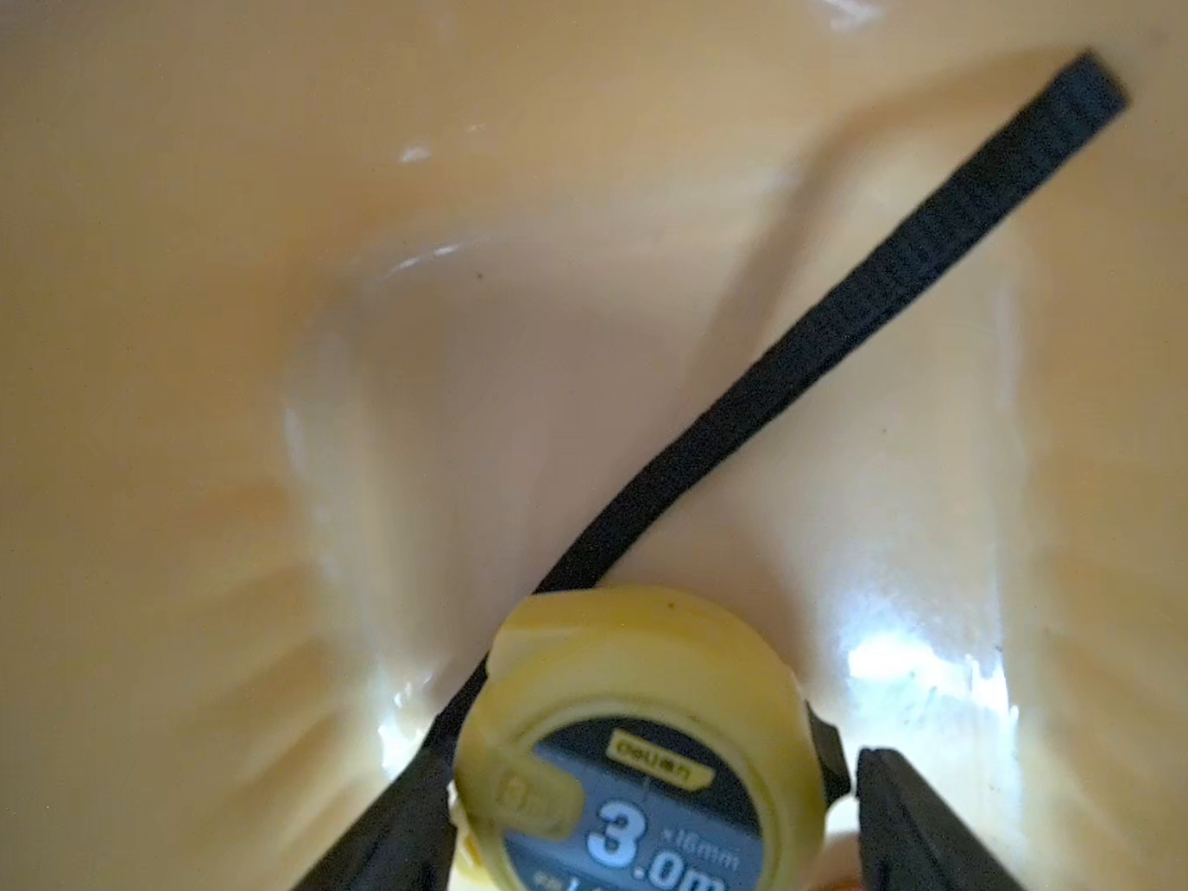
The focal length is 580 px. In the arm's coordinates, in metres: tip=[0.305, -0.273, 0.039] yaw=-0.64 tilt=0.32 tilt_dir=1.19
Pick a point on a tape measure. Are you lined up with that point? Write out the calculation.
Tape measure: at (644, 794)
Spot straight below the gripper: (646, 789)
Gap right in the image ≈ 0.001 m
Gap up in the image ≈ 0.004 m
Image right, in the arm's axes = (cos(yaw), sin(yaw)) = (cos(-0.64), sin(-0.64)) = (0.802, -0.597)
Image up, in the arm's axes = (-sin(yaw), cos(yaw)) = (0.597, 0.802)
Move = gap right · image right + gap up · image up = 0.001 · (0.802, -0.597) + 0.004 · (0.597, 0.802) = (0.003, 0.003) m
New position = tip + move = (0.305, -0.273) + (0.003, 0.003) = (0.308, -0.270) m
Distance to move = √(0.003² + 0.003²) = 0.004 m
Lined up (within 0.02 m)? 0.004 < 0.02, so yes
